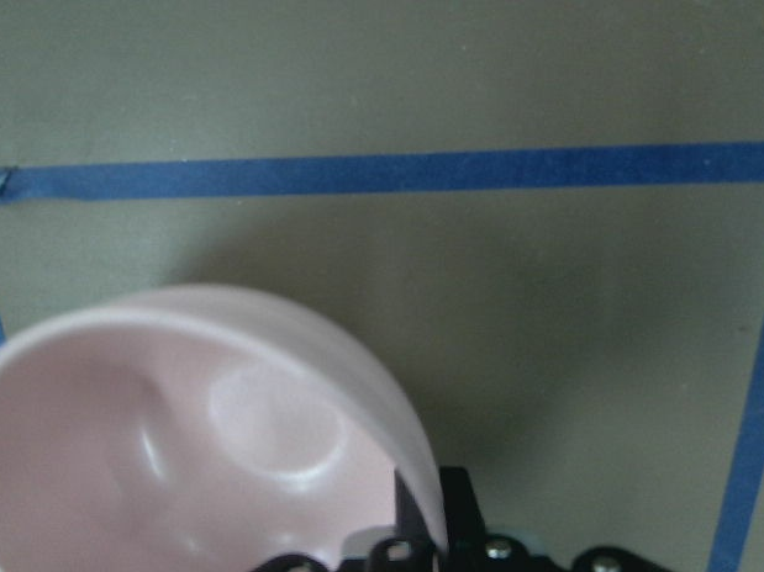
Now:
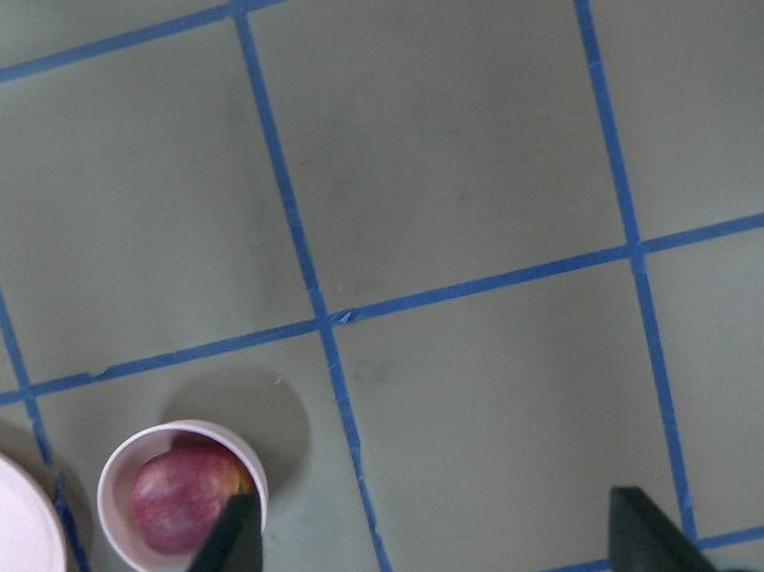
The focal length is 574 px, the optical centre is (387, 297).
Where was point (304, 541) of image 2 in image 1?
out of view
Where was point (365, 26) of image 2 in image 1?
out of view
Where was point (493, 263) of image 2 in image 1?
[402, 116]
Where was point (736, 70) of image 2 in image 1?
out of view
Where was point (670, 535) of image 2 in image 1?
on the gripper
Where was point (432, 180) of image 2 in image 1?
out of view
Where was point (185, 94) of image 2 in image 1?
out of view
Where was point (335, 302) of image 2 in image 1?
out of view
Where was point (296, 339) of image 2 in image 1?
out of view
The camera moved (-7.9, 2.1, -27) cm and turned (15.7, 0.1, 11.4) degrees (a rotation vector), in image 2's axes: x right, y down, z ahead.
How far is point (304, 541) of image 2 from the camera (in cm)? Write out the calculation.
In image 1: out of view, so can't triangulate
Estimated depth ≈ 45.5 cm
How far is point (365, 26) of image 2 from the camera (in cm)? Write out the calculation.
In image 1: out of view, so can't triangulate
Estimated depth ≈ 40.6 cm
